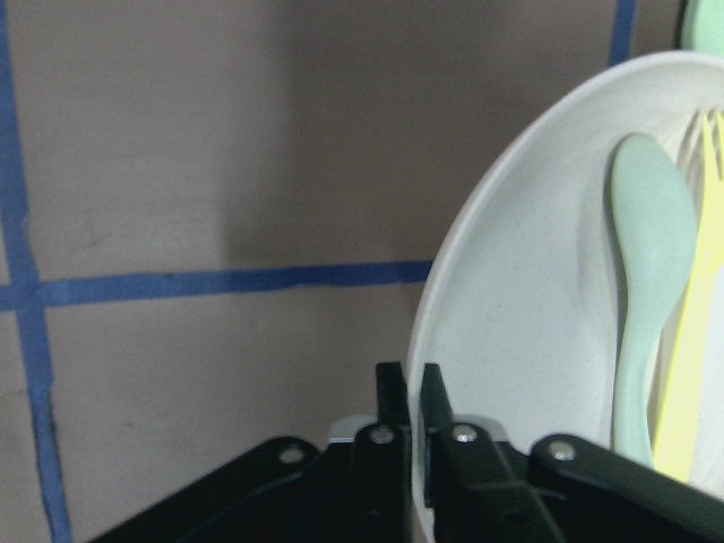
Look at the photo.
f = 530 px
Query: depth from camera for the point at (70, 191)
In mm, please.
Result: 193 mm
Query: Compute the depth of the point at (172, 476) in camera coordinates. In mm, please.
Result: 233 mm
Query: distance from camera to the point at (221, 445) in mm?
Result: 235 mm
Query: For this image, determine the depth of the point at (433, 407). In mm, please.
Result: 129 mm
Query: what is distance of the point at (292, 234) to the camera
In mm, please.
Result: 218 mm
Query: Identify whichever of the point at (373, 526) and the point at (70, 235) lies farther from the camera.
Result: The point at (70, 235)
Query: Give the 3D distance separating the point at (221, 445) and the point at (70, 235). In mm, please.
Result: 108 mm
